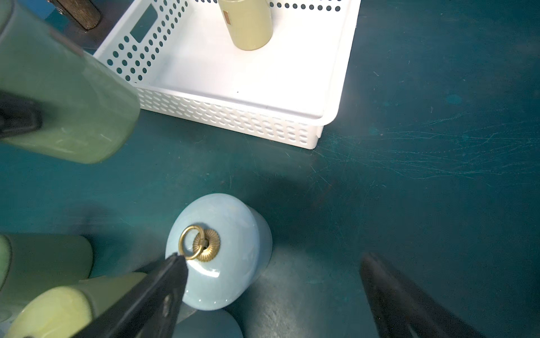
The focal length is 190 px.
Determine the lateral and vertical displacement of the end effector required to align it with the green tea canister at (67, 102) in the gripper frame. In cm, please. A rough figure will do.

It's 13 cm to the left and 6 cm up in the gripper's frame.

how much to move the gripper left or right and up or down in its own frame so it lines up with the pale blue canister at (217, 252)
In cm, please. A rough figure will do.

To line the gripper up with the pale blue canister at (217, 252) in its own frame, it should move 4 cm to the left and 4 cm down.

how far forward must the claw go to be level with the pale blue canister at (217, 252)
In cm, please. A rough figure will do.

About 4 cm, forward only.

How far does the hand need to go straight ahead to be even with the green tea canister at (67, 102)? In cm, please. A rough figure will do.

Looks like 6 cm.

